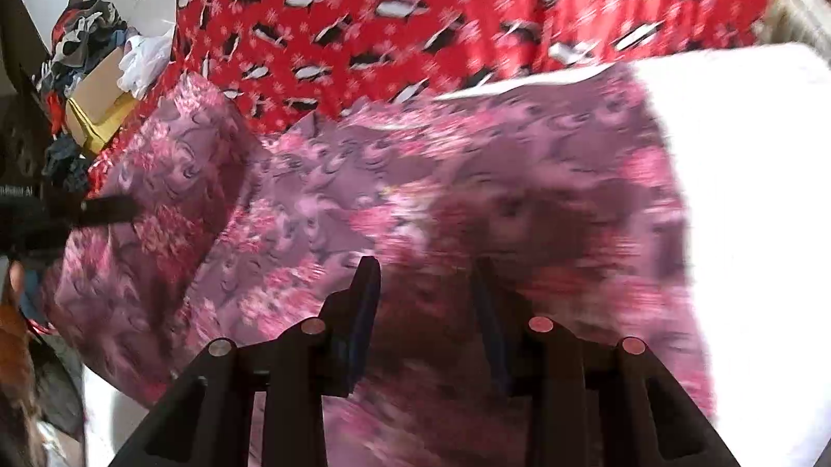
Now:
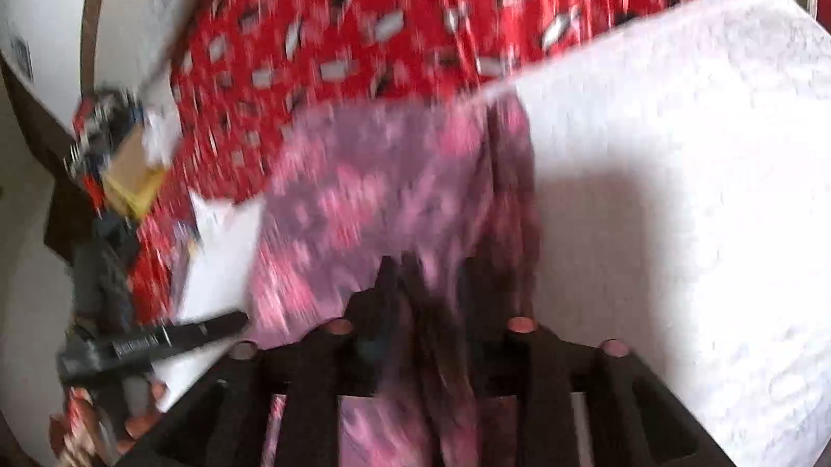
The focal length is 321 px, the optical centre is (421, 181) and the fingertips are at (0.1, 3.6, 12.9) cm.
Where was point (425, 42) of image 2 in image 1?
[512, 5]
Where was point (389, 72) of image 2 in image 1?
[459, 23]
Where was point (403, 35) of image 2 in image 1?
out of view
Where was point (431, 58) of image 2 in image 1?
[509, 24]
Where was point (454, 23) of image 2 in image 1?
out of view
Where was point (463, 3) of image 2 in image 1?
out of view
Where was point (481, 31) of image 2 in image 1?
[569, 14]
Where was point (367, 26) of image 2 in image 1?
out of view
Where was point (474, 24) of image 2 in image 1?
[566, 5]
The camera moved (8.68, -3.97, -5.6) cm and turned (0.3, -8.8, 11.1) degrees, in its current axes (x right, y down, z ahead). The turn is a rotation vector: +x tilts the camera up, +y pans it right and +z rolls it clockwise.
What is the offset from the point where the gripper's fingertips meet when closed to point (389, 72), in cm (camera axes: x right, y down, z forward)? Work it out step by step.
In image 1: (459, 23)
Lens distortion: small
Corrected for the turn = (459, 23) rotated by (-0.3, 8.8, -11.1) degrees = (478, 12)
Parallax in x = 478 - 389 = 89 px
Pixels from centre = 478 - 421 = 57 px
Depth = (focal length · move right - pixels from centre · move ahead) / parallax = (321 · 8.68 - 57 · (-5.6)) / 89 = (2786.28 - (-319.2)) / 89 = 3105.48 / 89 = 34.9 cm
Right of the camera ≈ -3.6 cm
Down from the camera ≈ -12.5 cm
From the fingertips = (right, down, depth) - fingertips = (-3.6, -12.5, 34.9) - (0.1, 3.6, 12.9) = (-3.7, -16.1, 22.0) cm
Would the fingertips close on that exact spot? no
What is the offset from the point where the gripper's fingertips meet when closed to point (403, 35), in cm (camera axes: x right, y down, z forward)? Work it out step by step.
In image 1: out of view, so can't triangulate
Depth ≈ 30.3 cm
Right of the camera ≈ -1.8 cm
Down from the camera ≈ -15.0 cm
From the fingertips = (right, down, depth) - fingertips = (-1.8, -15.0, 30.3) - (0.1, 3.6, 12.9) = (-1.9, -18.6, 17.4) cm
Would the fingertips close on that exact spot? no
